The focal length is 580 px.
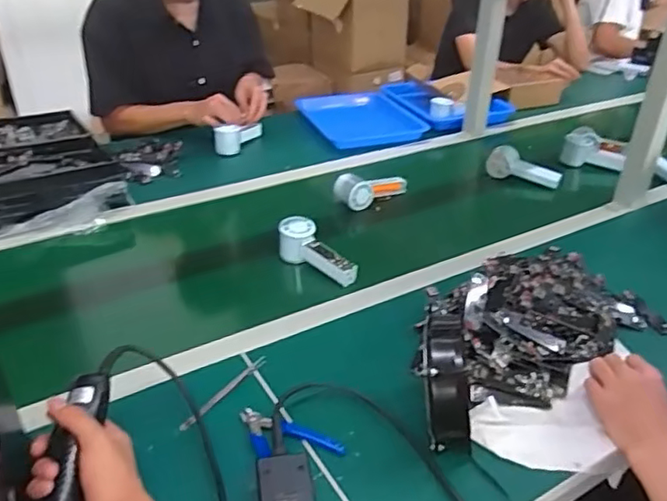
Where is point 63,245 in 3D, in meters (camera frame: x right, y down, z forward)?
(-0.484, -0.009, 1.036)

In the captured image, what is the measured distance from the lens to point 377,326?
0.83 metres

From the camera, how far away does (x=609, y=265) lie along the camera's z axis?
37.90 inches

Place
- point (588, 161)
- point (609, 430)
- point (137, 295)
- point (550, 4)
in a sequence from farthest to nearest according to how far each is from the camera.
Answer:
point (550, 4), point (588, 161), point (137, 295), point (609, 430)

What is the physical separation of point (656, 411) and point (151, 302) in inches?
27.46

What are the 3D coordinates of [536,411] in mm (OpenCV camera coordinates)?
(235, 186, 669)

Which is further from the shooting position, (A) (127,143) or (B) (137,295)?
(A) (127,143)

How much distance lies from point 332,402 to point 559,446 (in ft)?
0.82

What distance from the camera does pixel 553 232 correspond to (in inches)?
40.97

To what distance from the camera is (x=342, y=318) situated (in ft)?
2.73

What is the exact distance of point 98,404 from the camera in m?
0.58

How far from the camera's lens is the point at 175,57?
141.3 cm

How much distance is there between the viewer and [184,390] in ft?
2.26

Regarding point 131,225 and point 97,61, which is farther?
point 97,61

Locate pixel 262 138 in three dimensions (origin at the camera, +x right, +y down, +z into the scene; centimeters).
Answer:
(-17.4, -27.5, 141.4)

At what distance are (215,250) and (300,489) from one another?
53.7 cm

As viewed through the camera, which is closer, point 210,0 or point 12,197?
point 12,197

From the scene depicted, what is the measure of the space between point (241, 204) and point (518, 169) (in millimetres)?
589

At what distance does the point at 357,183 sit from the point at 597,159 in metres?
0.59

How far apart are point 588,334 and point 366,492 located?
377mm

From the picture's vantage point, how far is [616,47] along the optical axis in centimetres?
218.3

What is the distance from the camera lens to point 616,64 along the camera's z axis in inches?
79.07

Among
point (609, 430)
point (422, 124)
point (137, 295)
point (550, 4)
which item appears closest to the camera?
point (609, 430)
